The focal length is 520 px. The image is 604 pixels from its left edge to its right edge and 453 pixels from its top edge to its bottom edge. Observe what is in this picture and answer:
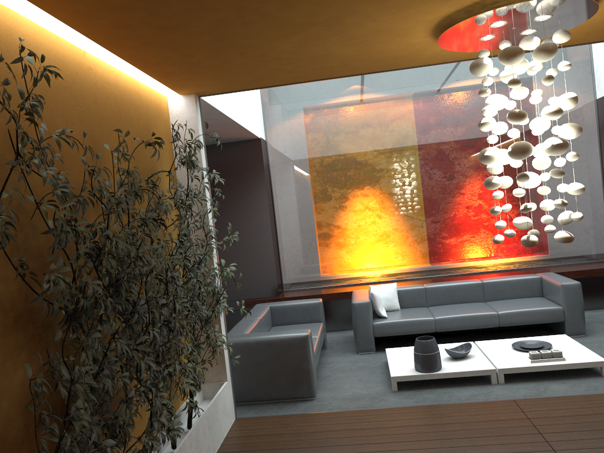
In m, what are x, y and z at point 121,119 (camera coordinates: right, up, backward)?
(-1.27, 0.75, -3.67)

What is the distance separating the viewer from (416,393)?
5.02 metres

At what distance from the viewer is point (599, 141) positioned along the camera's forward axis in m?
7.77

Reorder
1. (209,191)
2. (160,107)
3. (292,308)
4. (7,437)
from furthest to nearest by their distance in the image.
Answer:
(292,308)
(209,191)
(160,107)
(7,437)

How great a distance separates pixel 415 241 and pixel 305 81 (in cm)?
416

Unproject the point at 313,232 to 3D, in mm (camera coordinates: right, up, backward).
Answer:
(182, -89, -8279)

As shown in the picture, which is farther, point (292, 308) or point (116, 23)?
point (292, 308)

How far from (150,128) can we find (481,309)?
4542mm

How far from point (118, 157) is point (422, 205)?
18.7ft

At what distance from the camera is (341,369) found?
19.7 feet

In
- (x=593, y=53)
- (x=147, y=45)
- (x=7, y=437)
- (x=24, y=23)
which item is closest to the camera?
(x=7, y=437)

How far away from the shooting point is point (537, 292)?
690cm

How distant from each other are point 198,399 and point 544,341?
12.1ft

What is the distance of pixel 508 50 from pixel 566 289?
3.95 meters

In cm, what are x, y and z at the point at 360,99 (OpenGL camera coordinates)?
(91, 197, -811)

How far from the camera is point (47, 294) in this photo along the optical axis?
2608mm

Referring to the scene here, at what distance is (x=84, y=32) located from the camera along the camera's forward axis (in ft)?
9.69

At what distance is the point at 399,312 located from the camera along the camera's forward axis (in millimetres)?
6859

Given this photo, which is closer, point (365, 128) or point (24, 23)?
point (24, 23)

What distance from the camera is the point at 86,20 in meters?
2.80

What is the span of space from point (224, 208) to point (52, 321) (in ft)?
17.5

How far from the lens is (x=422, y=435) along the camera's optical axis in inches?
161
